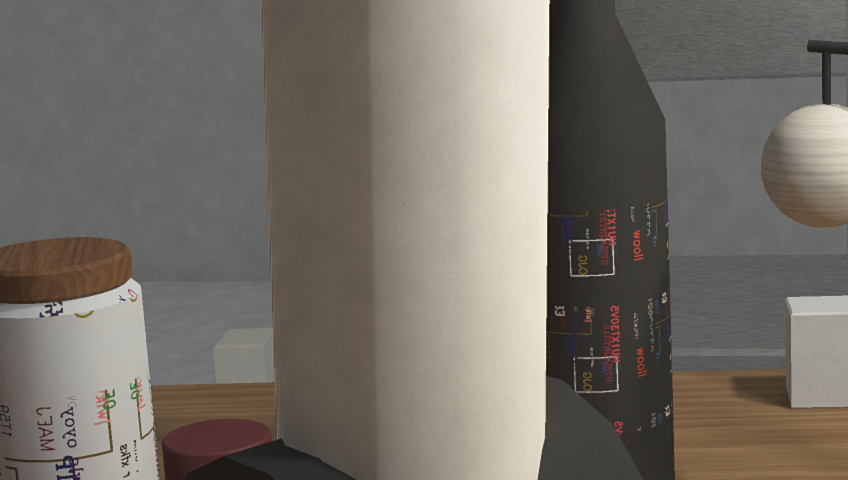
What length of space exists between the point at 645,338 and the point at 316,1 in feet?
1.335

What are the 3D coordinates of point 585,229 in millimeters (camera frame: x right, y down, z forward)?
(75, -5, 782)

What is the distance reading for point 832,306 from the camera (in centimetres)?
94.7

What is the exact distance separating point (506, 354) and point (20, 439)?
1.153ft

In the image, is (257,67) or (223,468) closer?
(223,468)

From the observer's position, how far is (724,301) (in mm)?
1845

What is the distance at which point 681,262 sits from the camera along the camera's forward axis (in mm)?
2036

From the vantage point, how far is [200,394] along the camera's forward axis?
1.042 meters

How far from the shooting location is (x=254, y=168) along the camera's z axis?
400.6 centimetres

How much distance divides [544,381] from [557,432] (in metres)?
0.020

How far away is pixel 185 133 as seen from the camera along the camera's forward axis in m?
4.024

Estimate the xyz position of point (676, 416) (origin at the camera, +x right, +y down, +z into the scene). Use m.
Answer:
(0.143, 0.100, 0.949)

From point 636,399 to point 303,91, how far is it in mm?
403

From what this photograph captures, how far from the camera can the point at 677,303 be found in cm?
184.8

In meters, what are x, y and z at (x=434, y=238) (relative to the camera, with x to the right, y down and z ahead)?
(0.003, 0.000, 0.441)

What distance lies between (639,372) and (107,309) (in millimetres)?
252

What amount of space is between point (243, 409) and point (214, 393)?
0.138ft

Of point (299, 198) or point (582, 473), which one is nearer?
point (299, 198)

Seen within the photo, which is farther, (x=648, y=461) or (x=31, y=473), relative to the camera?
(x=648, y=461)

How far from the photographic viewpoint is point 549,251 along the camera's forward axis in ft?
2.596

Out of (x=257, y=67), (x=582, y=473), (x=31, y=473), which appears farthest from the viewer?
(x=257, y=67)

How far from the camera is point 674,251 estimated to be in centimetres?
383.1

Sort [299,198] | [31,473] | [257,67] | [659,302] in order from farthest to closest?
1. [257,67]
2. [659,302]
3. [31,473]
4. [299,198]
